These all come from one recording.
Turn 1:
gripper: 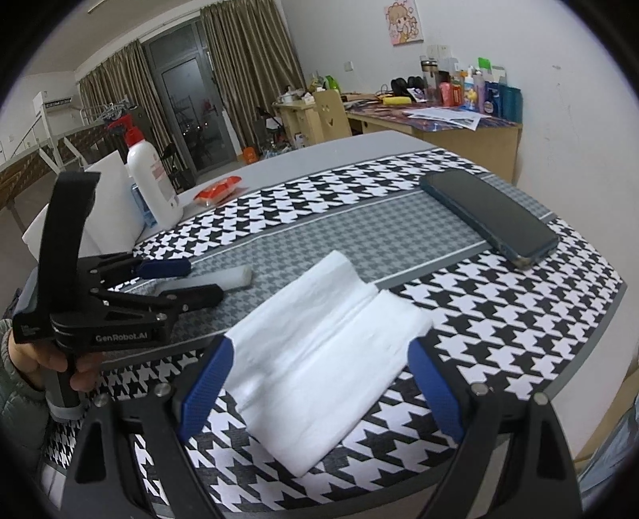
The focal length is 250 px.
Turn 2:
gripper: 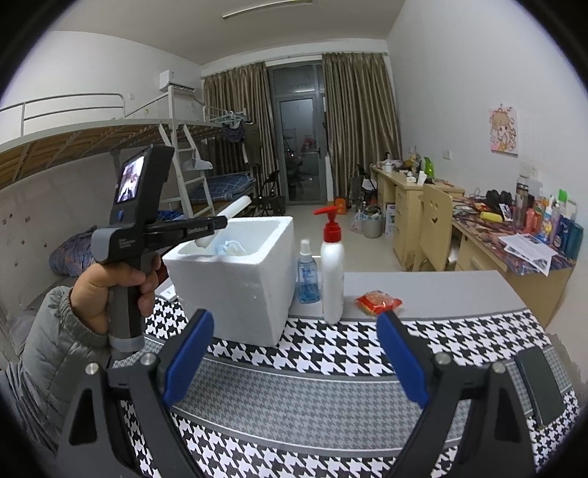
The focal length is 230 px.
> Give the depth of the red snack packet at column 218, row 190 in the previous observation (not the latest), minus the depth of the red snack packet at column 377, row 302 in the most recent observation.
-0.057m
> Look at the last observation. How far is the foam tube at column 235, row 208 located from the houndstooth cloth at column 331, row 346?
0.262m
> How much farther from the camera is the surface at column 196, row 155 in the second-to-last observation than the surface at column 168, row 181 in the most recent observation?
0.436m
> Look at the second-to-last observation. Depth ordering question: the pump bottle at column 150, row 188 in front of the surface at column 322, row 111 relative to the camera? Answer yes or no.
Yes
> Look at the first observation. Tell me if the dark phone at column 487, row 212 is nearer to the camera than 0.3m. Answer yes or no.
Yes
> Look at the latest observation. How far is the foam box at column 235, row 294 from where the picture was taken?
0.298m
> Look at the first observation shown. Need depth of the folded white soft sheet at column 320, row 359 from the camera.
0.130m
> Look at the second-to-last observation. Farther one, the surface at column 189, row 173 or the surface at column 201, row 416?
The surface at column 189, row 173
